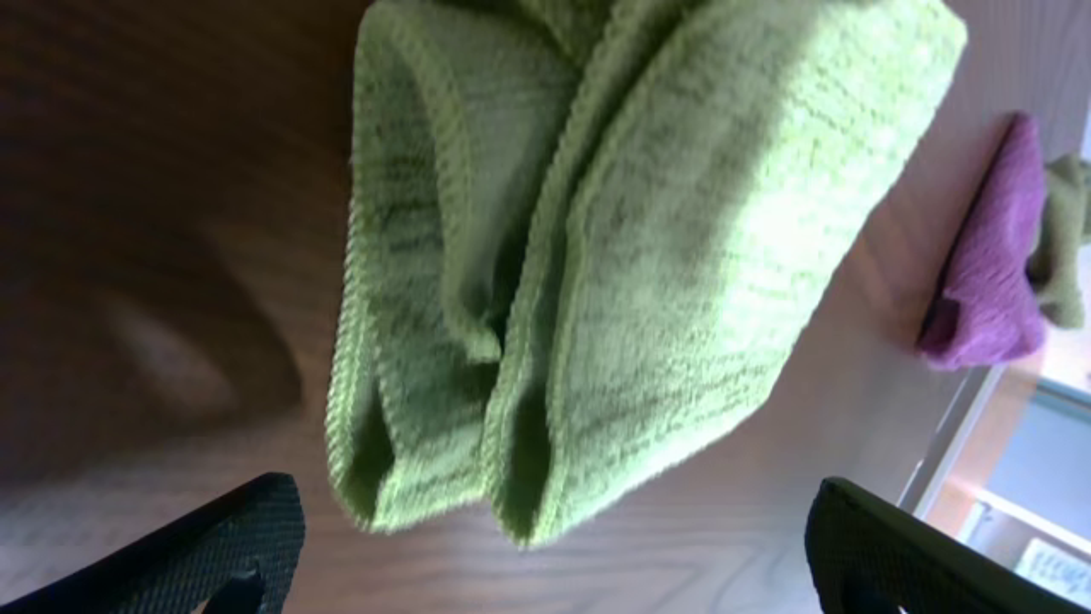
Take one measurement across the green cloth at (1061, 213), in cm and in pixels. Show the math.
Physical size ≈ 13.7 cm
Endpoints: (1053, 320), (1066, 155)
Apparent size = sqrt((1066 - 1053)^2 + (320 - 155)^2) = 166 px
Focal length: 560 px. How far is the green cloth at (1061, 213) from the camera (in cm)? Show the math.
Depth = focal length * physical size / apparent size = 560 * 13.7 / 166 = 46.2 cm
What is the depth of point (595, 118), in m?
0.084
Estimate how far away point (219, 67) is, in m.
0.081
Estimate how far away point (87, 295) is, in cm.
8.1
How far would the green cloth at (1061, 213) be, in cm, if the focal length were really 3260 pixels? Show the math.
Depth = focal length * physical size / apparent size = 3260 * 13.7 / 166 = 269.0 cm
